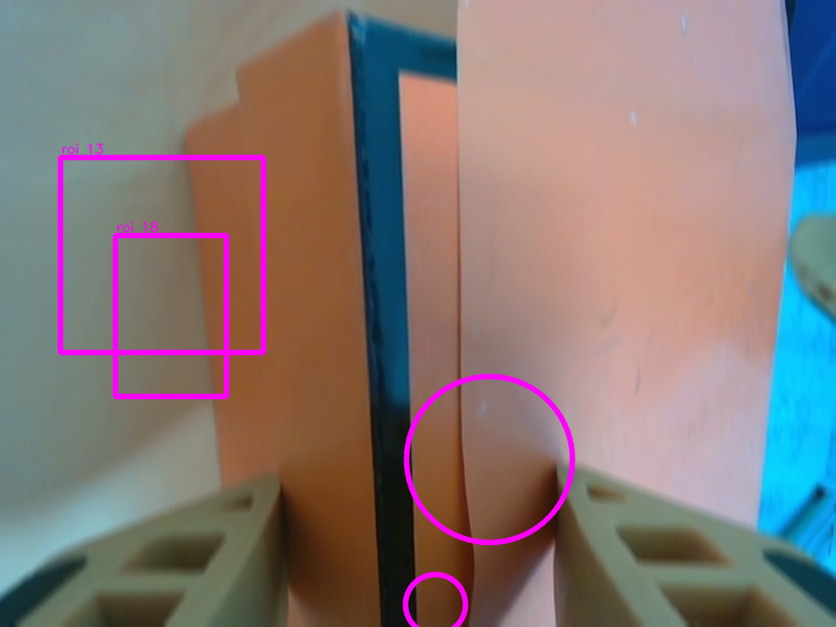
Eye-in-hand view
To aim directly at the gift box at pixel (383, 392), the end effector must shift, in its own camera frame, up.
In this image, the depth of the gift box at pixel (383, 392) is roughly 6 centimetres.
